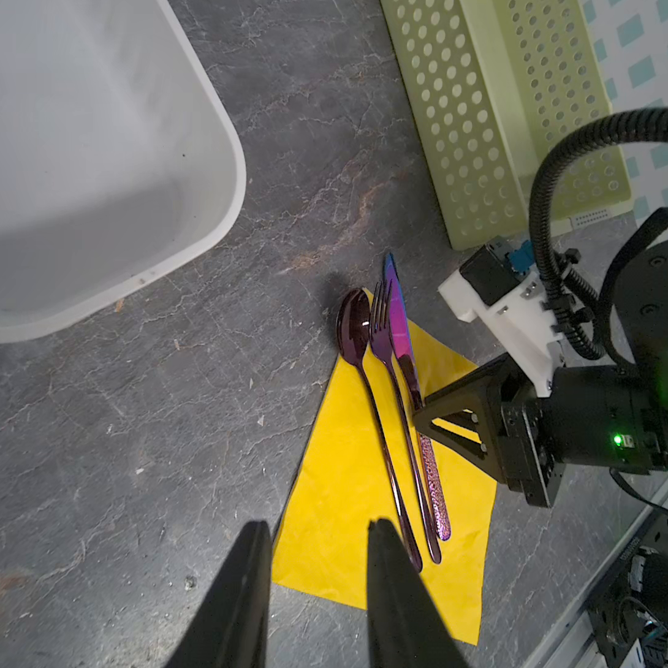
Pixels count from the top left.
Query: Which direction in the camera image, left or right, would you advise sending the gripper so it ends up nearer the knife at pixel (398, 316)?
A: left
B: right
Result: B
Query: Which side of the knife at pixel (398, 316) do I put my fingers on to slide it closer to the gripper, right or left, in the camera view?
A: right
B: left
Result: A
